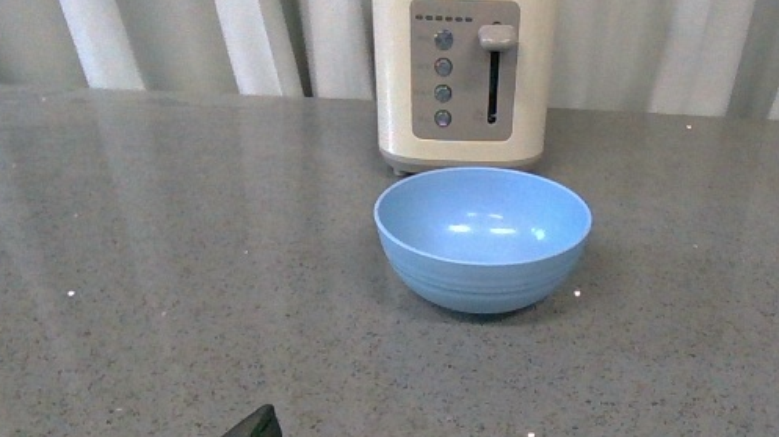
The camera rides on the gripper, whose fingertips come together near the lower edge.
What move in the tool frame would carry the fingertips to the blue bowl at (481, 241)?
0.5 cm left, then 11.9 cm down, then 32.7 cm forward.

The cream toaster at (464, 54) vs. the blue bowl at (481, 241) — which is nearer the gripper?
The blue bowl.

